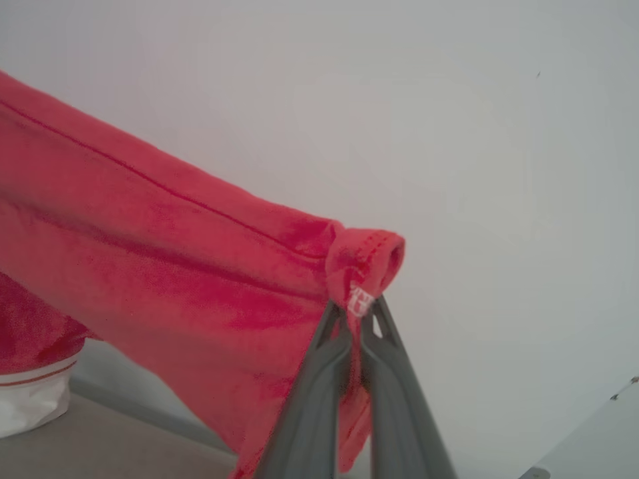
Q1. Pick the farther one: point (395, 127) or point (602, 336). Use a full sentence.
A1. Comparing point (395, 127) with point (602, 336), the object at greater depth is point (602, 336).

Q2. Not the pixel distance, the real one: how far is point (480, 406) from point (474, 358)? No need to be exact. Use a full sentence.
A2. From point (480, 406) to point (474, 358) it is 9 centimetres.

Q3. How far into the scene is point (474, 358), counting from the camera? No need to be exact. Use a full sentence.
A3. From where the picture was taken, point (474, 358) is about 34 centimetres away.

Q4. How far back from the lens is point (480, 406)? No need to be exact. Use a full sentence.
A4. Point (480, 406) has a depth from the camera of 38 centimetres.

